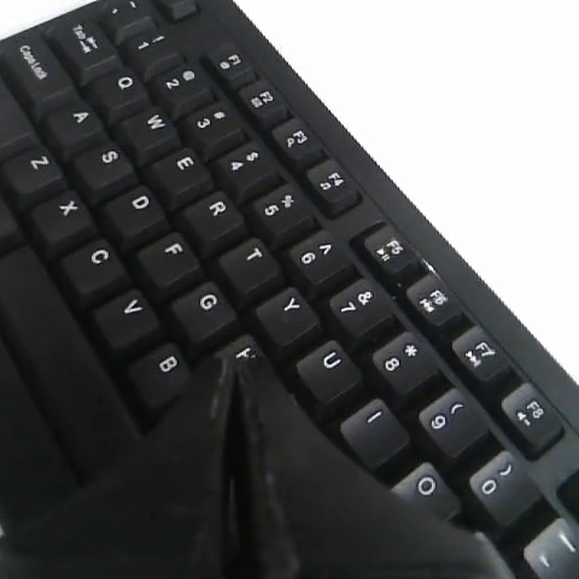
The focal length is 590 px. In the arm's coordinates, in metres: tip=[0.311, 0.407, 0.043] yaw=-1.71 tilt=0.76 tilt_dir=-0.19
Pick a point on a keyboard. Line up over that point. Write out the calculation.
Keyboard: pixel (112, 198)
Where the gripper would land: (222, 449)
Error right in the image ≈ -0.034 m
Error up in the image ≈ 0.073 m
Image right, in the arm's axes = (cos(yaw), sin(yaw)) = (cos(-1.71), sin(-1.71)) = (-0.139, -0.990)
Image up, in the arm's axes = (-sin(yaw), cos(yaw)) = (0.990, -0.139)
Move = error right * image right + error up * image up = -0.034 * (-0.139, -0.990) + 0.073 * (0.990, -0.139) = (0.077, 0.024) m
New position = tip + move = (0.311, 0.407) + (0.077, 0.024) = (0.388, 0.431) m
Distance to move = sqrt(0.077^2 + 0.024^2) = 0.081 m
Lined up before moving (within 0.02 m)? 0.081 >= 0.02, so no
